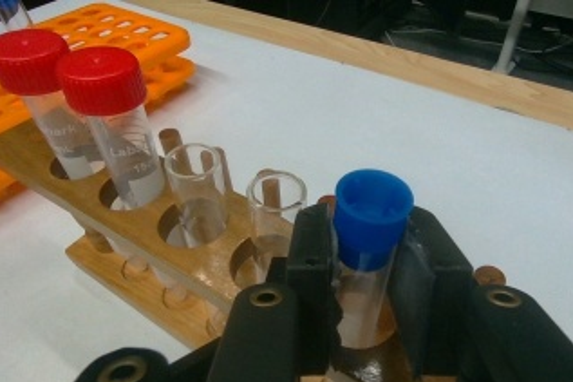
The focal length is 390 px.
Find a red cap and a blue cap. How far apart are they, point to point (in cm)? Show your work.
Red cap: pixel (98, 71), depth ≈ 10.1 cm
Blue cap: pixel (375, 198), depth ≈ 7.7 cm
Offset in the image plane ≈ 7.7 cm
Depth offset = 10.1 − 7.7 = 2.4 cm
Distance = √(offset in the image plane² + depth offset²) = √(7.7² + 2.4²) = 8.1 cm
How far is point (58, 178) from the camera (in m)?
0.147
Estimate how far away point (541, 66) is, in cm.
158.0
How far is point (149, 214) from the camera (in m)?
0.129
